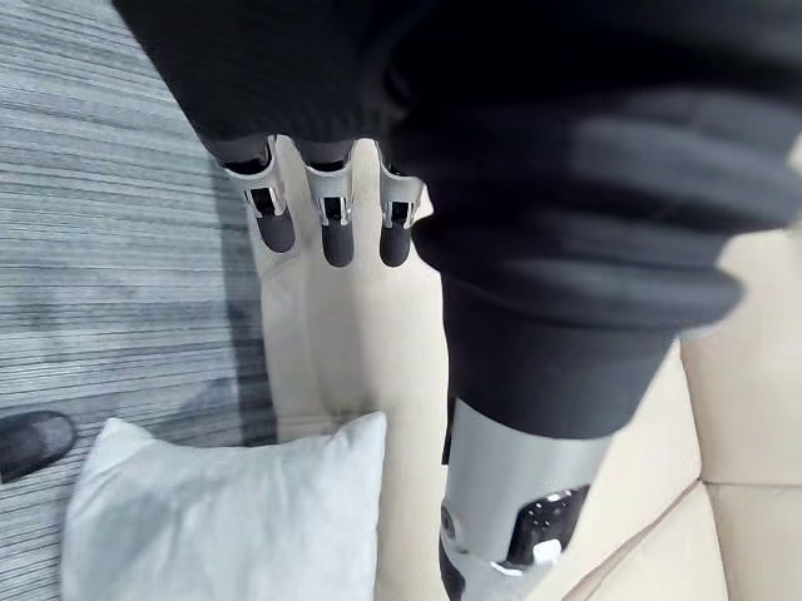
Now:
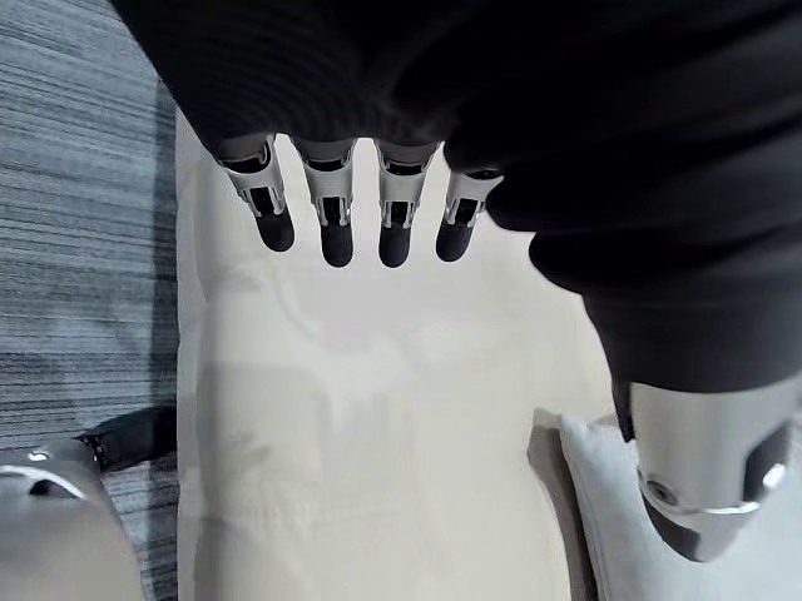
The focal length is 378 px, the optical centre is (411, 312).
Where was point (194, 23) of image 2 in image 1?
on the gripper
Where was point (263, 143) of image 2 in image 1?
on the gripper
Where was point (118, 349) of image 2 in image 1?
[197, 298]
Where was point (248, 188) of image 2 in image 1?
on the gripper
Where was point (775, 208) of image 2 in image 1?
on the gripper
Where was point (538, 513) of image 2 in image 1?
hidden
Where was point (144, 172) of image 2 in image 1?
hidden
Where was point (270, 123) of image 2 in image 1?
on the gripper
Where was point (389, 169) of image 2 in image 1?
on the gripper
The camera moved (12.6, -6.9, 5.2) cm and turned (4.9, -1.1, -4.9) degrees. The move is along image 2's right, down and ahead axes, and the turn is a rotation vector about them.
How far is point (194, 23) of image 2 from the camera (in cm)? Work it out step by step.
Match in image 1: it moves with the camera, so can't triangulate
Depth ≈ 5.7 cm
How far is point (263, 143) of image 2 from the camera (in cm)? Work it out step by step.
Match in image 1: it moves with the camera, so can't triangulate
Depth ≈ 10.0 cm
